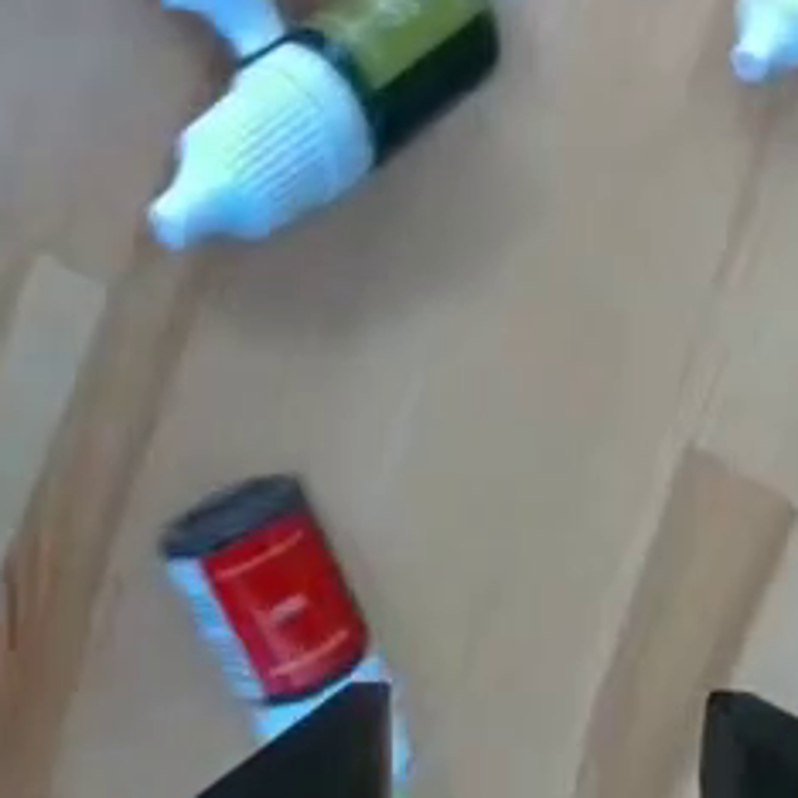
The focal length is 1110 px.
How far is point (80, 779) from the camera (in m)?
0.14
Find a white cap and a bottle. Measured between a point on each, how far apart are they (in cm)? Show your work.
White cap: at (274, 151), depth ≈ 13.1 cm
Bottle: at (380, 63), depth ≈ 13.4 cm
Gap across the image ≈ 1.7 cm
Depth gap = 13.4 - 13.1 = 0.3 cm
Total distance = √(gap across the image² + depth gap²) = √(1.7² + 0.3²) = 1.7 cm
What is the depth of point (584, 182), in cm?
17.0
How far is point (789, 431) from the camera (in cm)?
20.2
